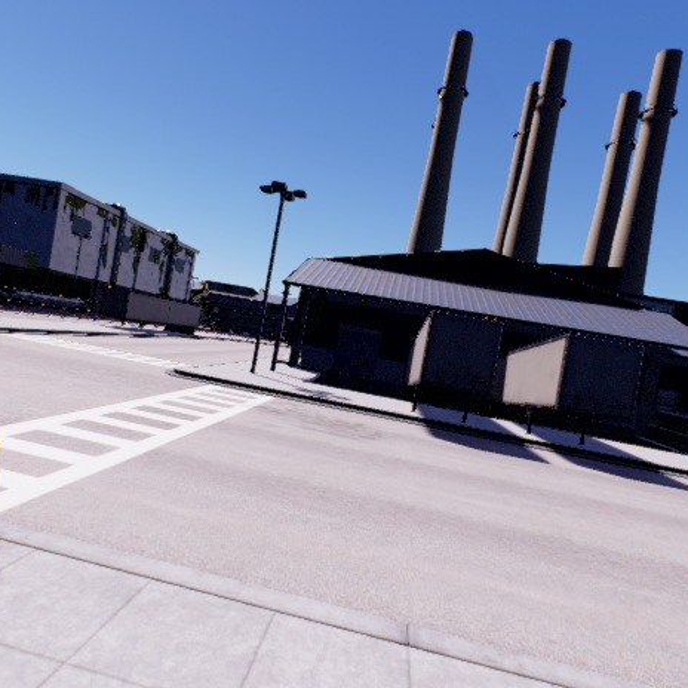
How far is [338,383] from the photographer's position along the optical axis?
112 ft

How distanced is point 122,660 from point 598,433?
3449cm

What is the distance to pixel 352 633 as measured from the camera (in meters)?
4.27

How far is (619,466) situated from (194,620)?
61.2 ft

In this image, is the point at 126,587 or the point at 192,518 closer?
the point at 126,587

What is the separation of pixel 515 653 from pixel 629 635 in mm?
2337

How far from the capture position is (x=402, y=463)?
1234 cm

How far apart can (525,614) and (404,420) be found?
45.2ft

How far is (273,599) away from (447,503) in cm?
585

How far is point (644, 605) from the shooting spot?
6.65 metres

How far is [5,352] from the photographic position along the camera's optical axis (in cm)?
1866

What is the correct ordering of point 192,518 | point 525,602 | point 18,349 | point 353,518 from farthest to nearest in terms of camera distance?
1. point 18,349
2. point 353,518
3. point 192,518
4. point 525,602

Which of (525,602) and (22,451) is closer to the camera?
(525,602)

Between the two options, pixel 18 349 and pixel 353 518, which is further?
pixel 18 349

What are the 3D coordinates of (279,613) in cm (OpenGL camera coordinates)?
(-61, -253, -437)

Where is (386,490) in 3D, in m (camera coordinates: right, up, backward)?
(0.86, -3.03, -9.75)

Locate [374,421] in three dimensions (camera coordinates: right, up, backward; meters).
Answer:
(1.14, -3.03, -18.22)

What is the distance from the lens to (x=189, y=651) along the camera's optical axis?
11.9 feet

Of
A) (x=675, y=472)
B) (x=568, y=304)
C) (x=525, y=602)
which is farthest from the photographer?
(x=568, y=304)

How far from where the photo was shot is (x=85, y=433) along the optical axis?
9.72m

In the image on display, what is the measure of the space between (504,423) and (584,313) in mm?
10905

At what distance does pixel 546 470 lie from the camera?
1488cm

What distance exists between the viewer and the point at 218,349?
43.6m
